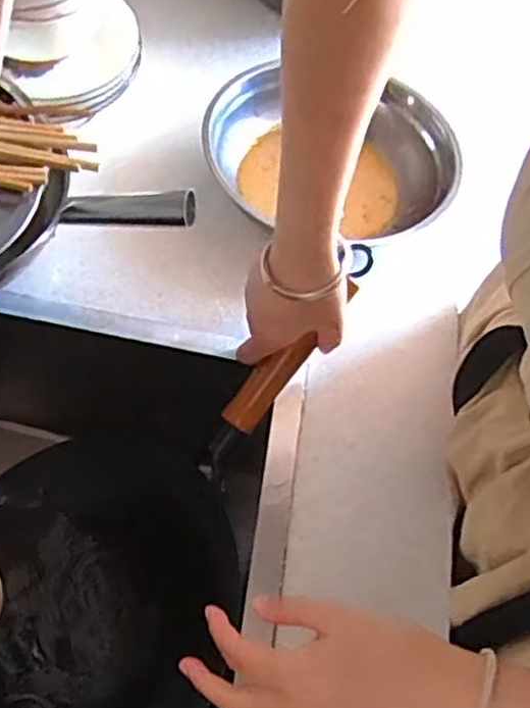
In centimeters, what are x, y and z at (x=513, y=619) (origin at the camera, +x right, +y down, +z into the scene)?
(16.4, 18.7, 50.6)

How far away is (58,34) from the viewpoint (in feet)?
2.241

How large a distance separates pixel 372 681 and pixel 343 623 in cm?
3.2

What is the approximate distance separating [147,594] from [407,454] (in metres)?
0.277

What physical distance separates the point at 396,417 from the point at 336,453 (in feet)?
0.214

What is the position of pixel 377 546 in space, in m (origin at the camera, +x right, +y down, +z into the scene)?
(0.083, 0.155, 0.565)

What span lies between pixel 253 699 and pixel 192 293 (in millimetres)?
375

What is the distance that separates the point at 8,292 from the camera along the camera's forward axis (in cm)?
60.9

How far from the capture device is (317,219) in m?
0.500

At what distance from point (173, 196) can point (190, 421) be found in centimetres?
20.4

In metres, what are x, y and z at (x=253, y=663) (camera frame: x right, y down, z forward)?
(-0.008, 0.175, 0.379)

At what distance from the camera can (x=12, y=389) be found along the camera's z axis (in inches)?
27.35

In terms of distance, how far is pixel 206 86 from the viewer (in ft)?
2.560

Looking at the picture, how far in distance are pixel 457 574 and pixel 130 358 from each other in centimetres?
32.0

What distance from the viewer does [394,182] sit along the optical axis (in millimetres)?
767

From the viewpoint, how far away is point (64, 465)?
0.667 meters

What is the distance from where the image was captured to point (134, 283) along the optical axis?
2.130 ft

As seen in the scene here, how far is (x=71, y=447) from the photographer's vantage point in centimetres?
66.5
